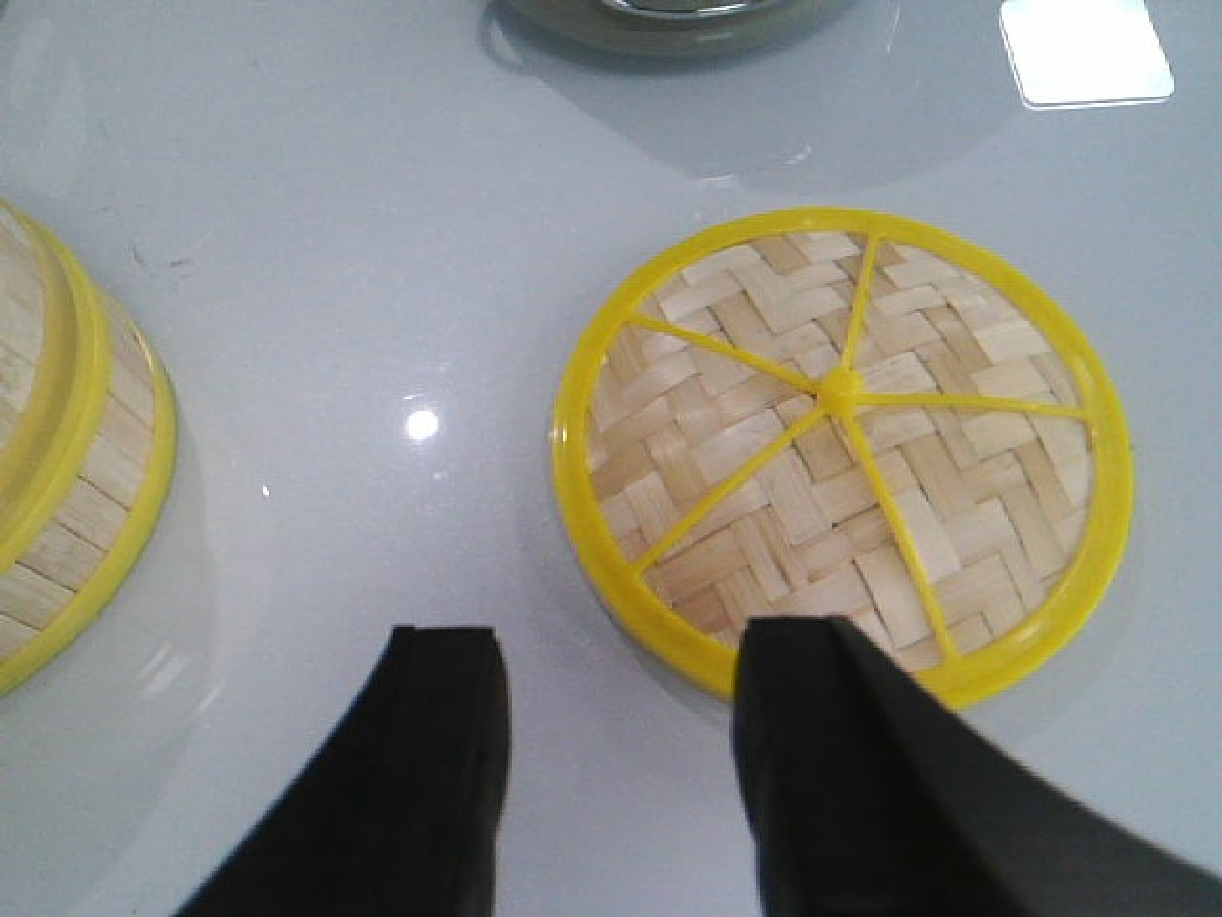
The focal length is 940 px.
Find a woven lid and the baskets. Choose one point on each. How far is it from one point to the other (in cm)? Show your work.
Woven lid: at (842, 440), depth: about 34.7 cm
Baskets: at (67, 480), depth: about 34.5 cm
Gap across the image: about 28.3 cm
Depth gap = 34.7 - 34.5 = 0.2 cm
Total distance = sqrt(gap across the image^2 + depth gap^2) = sqrt(28.3^2 + 0.2^2) = 28.3 cm
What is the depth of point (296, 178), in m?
0.483
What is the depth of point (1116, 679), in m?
0.339
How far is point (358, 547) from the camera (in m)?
0.384
